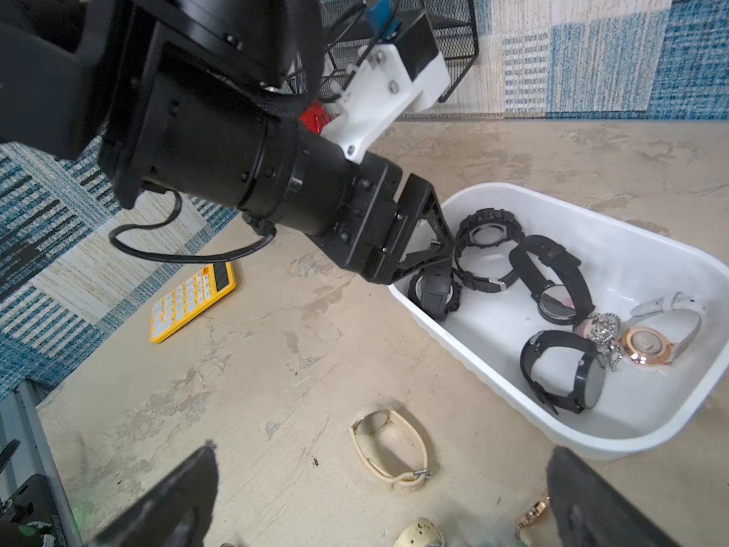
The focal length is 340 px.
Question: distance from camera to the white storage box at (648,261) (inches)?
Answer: Approximately 10.1 inches.

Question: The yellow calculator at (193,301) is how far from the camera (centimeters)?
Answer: Approximately 50.9 centimeters.

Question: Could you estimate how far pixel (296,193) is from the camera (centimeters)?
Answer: Approximately 19.1 centimeters.

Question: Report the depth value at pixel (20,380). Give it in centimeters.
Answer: Approximately 56.6 centimeters.

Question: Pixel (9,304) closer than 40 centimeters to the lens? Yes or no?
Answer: No.

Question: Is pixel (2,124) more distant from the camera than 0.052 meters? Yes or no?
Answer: Yes.

